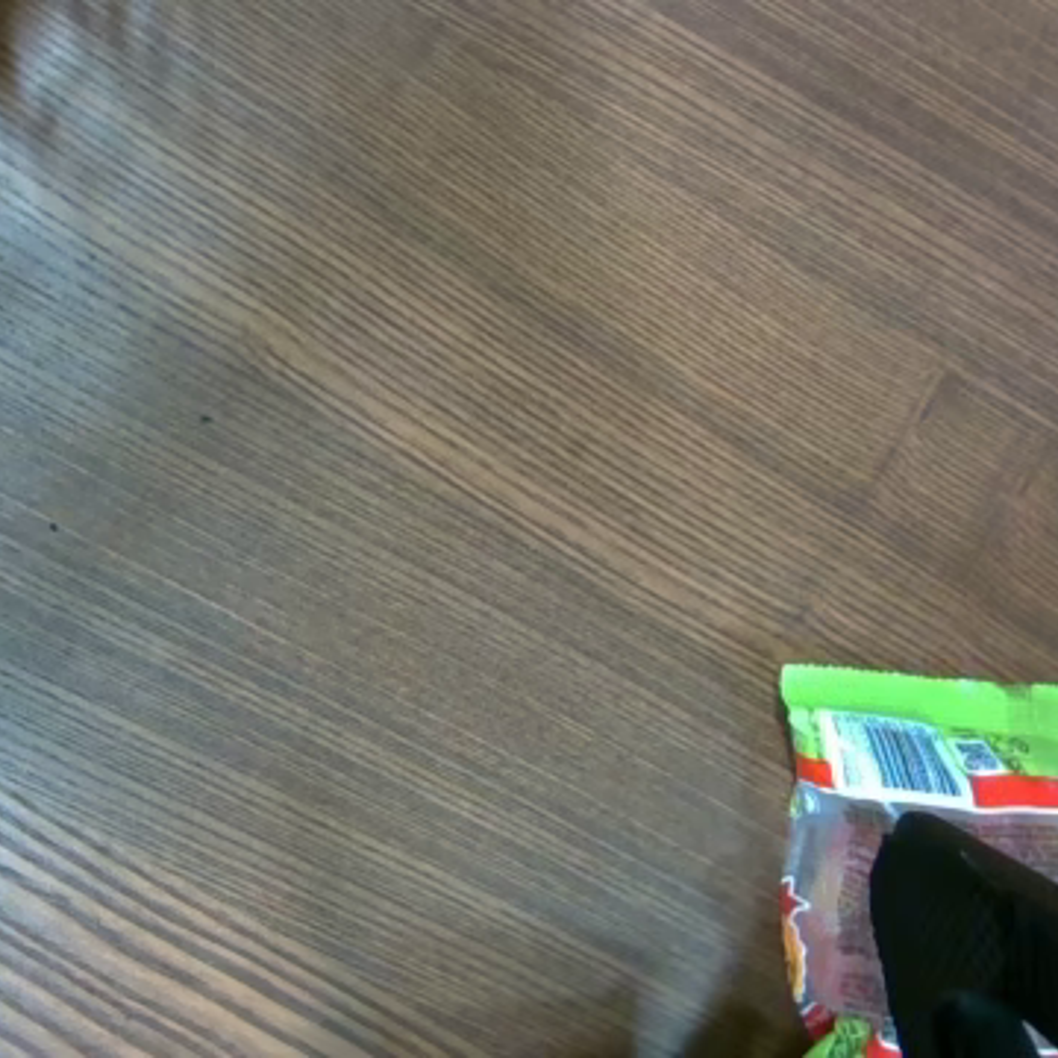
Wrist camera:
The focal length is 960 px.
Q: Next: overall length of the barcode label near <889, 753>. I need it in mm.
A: Somewhere around 36 mm.
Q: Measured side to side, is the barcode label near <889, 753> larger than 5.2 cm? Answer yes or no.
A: no
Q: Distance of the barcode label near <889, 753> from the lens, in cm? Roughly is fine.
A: Estimated at 25 cm.
